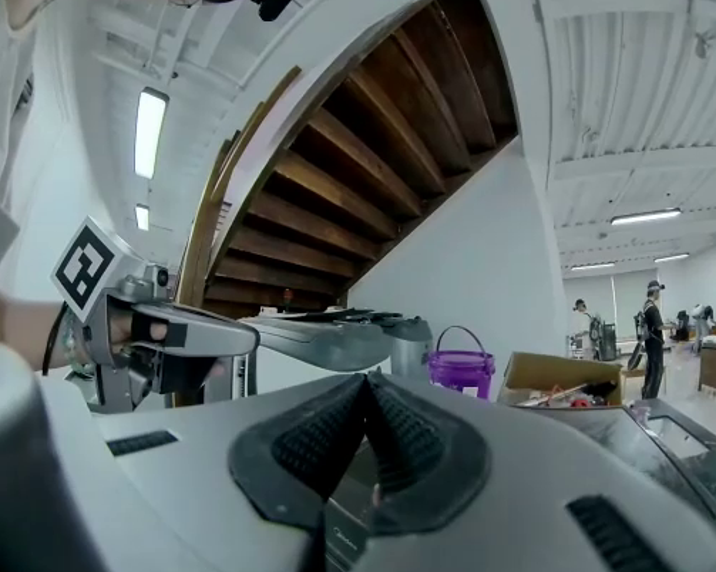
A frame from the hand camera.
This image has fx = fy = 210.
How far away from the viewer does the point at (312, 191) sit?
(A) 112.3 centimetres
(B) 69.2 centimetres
A
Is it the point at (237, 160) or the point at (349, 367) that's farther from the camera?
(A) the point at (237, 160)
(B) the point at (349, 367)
A
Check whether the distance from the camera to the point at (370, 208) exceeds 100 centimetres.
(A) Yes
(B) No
A
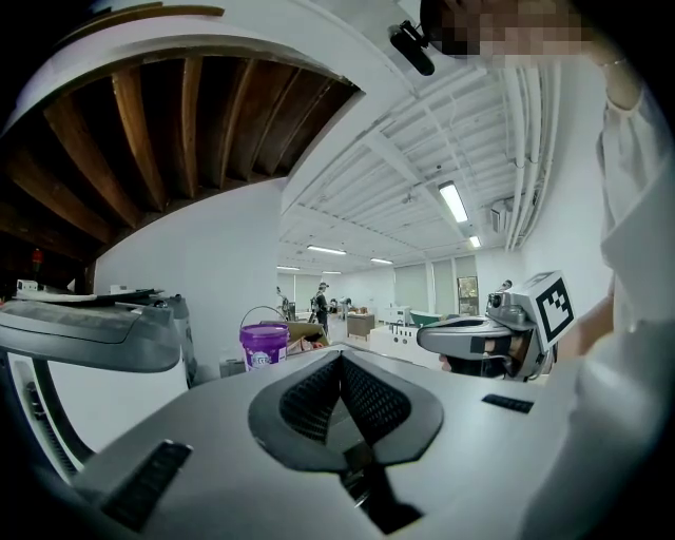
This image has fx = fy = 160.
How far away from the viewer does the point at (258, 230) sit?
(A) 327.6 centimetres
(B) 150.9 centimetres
B
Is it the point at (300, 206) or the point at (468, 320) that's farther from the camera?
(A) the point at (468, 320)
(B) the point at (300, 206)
B
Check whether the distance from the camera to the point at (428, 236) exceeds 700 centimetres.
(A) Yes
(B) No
B
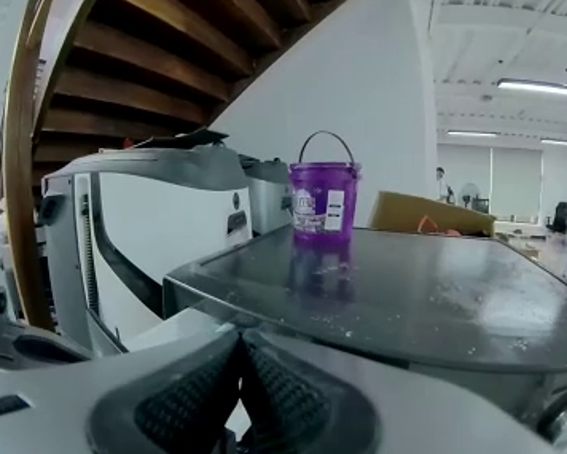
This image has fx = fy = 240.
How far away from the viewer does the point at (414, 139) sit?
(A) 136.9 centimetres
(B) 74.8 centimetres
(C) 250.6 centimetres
A
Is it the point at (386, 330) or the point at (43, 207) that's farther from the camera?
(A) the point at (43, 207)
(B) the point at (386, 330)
A
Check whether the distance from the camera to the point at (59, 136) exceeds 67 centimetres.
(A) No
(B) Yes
B
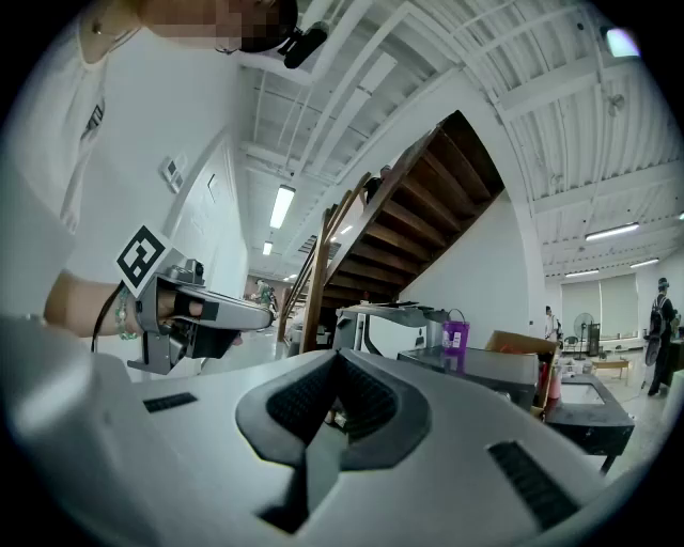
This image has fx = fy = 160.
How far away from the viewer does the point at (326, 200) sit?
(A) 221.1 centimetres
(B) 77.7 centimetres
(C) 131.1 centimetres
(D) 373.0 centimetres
A
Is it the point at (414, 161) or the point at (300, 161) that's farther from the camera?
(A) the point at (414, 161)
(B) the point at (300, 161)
B
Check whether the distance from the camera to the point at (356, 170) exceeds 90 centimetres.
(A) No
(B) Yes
B
